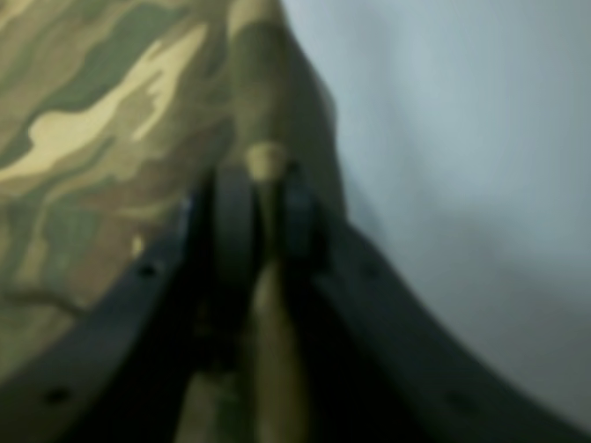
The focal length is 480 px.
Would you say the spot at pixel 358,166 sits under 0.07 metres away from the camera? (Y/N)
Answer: N
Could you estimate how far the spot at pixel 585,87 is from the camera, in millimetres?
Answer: about 103 millimetres
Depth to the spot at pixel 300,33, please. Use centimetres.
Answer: about 12.1 centimetres
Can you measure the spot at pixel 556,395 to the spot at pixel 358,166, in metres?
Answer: about 0.059 metres
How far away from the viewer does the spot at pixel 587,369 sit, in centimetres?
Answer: about 9.1 centimetres
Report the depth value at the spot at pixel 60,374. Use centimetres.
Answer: about 6.0 centimetres
